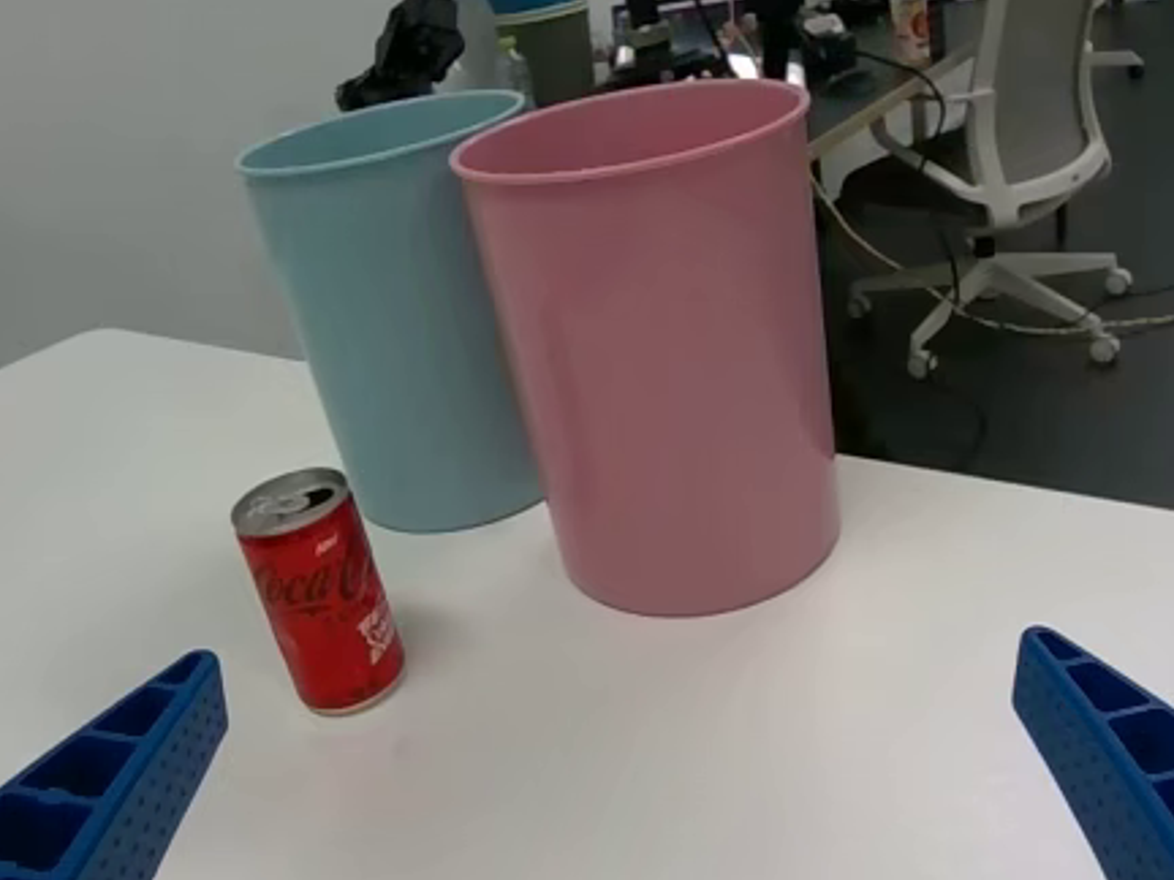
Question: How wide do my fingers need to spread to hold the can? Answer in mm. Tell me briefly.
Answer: Close to 48 millimeters.

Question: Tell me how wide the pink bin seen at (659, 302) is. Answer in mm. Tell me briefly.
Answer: 144 millimeters

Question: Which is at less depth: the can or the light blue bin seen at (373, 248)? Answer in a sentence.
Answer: It's the can.

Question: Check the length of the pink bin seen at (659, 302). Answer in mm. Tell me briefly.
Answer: 265 millimeters, roughly.

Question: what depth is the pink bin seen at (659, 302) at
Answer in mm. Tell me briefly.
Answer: Somewhere near 437 millimeters.

